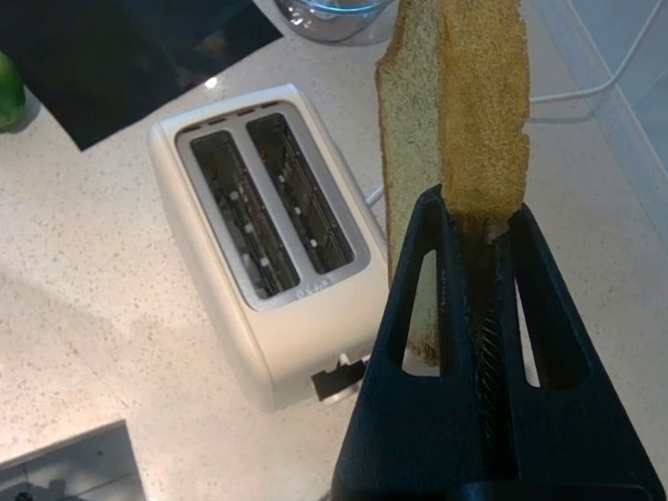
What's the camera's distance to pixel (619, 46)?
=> Around 0.615m.
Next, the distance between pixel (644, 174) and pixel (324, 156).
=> Around 0.401m.
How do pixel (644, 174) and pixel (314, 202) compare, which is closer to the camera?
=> Pixel (314, 202).
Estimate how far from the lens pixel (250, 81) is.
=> Around 0.621m.
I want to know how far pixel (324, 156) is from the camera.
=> Around 0.415m.
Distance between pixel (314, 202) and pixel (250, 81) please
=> Around 0.272m.
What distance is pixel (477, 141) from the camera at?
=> Around 0.101m.
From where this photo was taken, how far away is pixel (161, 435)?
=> Around 0.500m.
